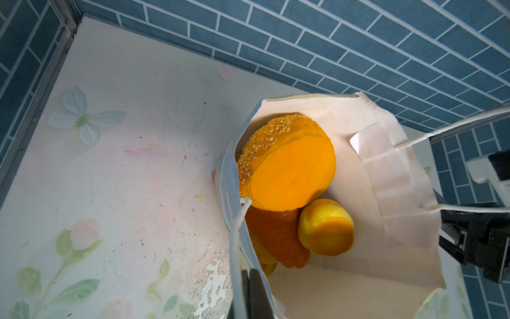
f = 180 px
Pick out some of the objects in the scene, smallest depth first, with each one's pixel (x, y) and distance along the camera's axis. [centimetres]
1. yellow bread bun: [288, 162], 16.2 cm
2. yellow bread bun: [325, 228], 19.2 cm

